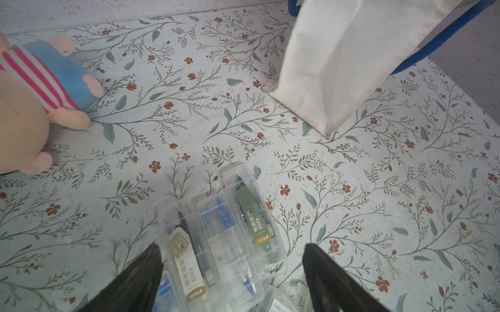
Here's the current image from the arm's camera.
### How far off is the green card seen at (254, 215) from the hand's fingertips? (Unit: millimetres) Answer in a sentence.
The Euclidean distance from the gripper fingertips to the green card seen at (254, 215) is 134 mm.

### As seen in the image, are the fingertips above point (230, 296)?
Yes.

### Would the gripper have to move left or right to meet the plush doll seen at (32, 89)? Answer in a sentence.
Relative to the gripper, the plush doll seen at (32, 89) is on the left.

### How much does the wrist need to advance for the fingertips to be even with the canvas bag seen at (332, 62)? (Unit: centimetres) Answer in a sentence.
The forward offset of the canvas bag seen at (332, 62) from the gripper's fingertips along the gripper's pointing direction is 20.2 cm.

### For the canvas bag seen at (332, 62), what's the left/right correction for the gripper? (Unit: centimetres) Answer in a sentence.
To line the gripper up with the canvas bag seen at (332, 62), it needs to move 12.9 cm right.

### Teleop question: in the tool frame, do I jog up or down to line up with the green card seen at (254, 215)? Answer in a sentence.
For pointing at the green card seen at (254, 215), the required vertical shift in the end effector's frame is down.

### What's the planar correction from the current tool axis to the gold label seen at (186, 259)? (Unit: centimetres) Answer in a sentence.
The in-plane displacement from the gripper axis to the gold label seen at (186, 259) amounts to 5.8 cm left and 10.1 cm down.

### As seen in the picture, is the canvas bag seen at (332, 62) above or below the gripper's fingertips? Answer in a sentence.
The canvas bag seen at (332, 62) appears above the gripper's fingertips in the picture.

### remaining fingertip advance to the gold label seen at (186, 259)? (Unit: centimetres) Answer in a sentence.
The forward offset of the gold label seen at (186, 259) from the gripper's fingertips along the gripper's pointing direction is 6.3 cm.

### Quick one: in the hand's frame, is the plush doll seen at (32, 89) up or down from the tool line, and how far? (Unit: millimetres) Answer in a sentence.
In the gripper frame, the vertical correction needed to align with the plush doll seen at (32, 89) is 59 mm up.

